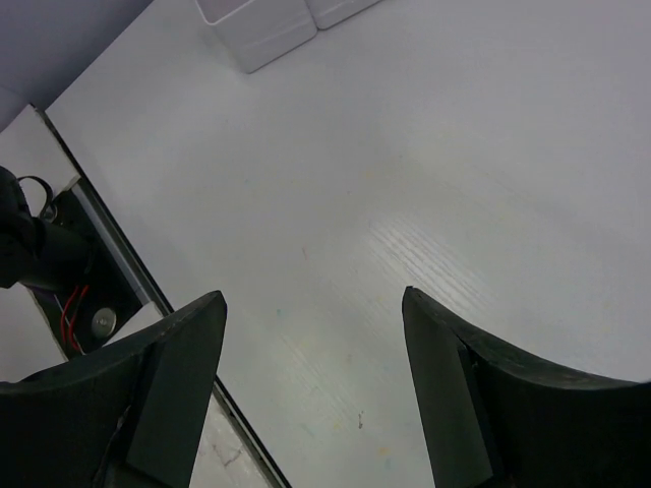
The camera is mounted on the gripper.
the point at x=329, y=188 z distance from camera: 358 millimeters
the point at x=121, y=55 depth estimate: 518 millimeters
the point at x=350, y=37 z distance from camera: 407 millimeters
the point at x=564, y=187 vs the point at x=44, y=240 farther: The point at x=44, y=240
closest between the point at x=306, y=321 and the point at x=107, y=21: The point at x=306, y=321
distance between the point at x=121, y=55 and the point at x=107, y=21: 81 millimeters
